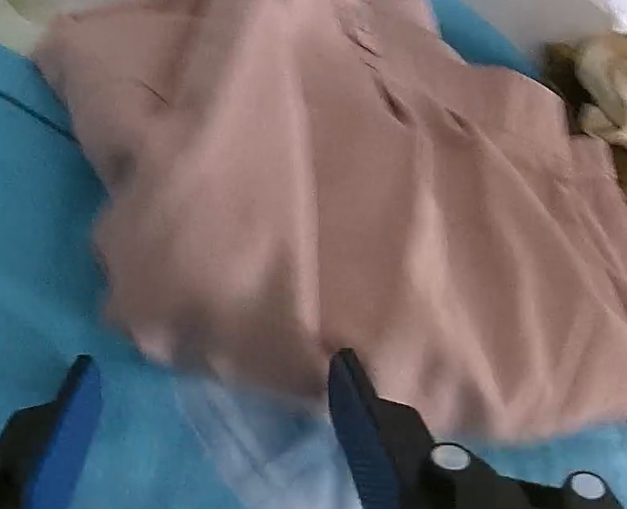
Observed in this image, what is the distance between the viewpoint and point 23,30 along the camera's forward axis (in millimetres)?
144

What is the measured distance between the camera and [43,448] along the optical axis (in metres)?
0.072

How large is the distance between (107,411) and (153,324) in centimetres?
3.1

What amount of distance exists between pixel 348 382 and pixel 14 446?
0.070 meters

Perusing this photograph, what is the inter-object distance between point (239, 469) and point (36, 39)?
16.5cm

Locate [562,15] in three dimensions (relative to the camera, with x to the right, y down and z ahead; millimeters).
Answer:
(247, -217, 385)

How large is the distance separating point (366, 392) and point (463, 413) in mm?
61

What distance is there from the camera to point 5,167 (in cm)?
12.8

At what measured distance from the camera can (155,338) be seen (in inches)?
4.70

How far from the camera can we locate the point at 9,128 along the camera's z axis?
133 millimetres

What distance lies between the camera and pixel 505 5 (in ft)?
1.235

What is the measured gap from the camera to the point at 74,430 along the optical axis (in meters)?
0.086

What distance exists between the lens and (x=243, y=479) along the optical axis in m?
0.139

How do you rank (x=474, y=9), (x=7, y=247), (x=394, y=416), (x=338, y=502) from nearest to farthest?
1. (x=394, y=416)
2. (x=7, y=247)
3. (x=338, y=502)
4. (x=474, y=9)

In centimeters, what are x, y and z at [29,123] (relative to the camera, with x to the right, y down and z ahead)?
(-9.2, -4.3, 13.8)

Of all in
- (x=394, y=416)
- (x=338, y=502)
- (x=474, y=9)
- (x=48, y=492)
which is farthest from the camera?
(x=474, y=9)

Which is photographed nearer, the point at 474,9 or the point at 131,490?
the point at 131,490

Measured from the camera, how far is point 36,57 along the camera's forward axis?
0.469 feet

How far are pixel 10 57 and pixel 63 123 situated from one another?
0.115 feet

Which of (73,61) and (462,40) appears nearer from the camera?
(73,61)

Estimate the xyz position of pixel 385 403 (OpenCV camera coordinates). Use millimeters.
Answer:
(16, 30, 98)

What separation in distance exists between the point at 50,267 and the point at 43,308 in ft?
0.043

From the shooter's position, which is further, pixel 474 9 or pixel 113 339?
pixel 474 9
